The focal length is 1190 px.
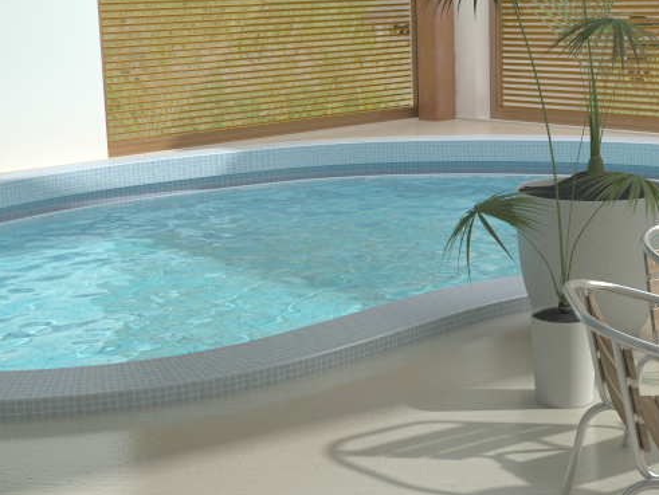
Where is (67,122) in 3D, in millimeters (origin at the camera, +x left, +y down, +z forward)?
(2378, -1137, 10840)

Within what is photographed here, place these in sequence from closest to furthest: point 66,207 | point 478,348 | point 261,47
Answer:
point 478,348 < point 66,207 < point 261,47

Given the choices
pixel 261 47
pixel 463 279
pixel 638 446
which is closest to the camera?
pixel 638 446

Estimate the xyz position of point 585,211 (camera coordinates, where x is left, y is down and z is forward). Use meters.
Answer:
(-1.04, -0.15, 4.80)

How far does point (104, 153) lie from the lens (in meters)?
11.1

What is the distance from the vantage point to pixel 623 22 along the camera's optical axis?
4.05 m

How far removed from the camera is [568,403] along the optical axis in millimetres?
4316

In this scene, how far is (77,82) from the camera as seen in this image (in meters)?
10.8

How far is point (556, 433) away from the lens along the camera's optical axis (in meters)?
4.09

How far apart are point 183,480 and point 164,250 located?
186 inches

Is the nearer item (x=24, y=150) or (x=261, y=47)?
(x=24, y=150)

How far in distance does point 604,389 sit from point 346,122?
32.9ft

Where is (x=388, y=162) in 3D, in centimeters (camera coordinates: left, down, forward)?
(-57, -81, 1139)

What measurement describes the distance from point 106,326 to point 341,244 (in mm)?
2295

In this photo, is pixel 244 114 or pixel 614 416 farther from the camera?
pixel 244 114

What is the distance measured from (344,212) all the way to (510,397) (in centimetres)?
522

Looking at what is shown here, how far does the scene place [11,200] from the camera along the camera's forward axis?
9.67m

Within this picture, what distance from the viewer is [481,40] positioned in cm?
1319

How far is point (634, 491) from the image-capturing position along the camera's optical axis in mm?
2832

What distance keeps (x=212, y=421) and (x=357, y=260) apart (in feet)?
12.0

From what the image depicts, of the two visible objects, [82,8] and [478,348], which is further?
[82,8]

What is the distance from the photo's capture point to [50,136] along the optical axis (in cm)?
1075

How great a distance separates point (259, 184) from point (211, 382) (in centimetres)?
660
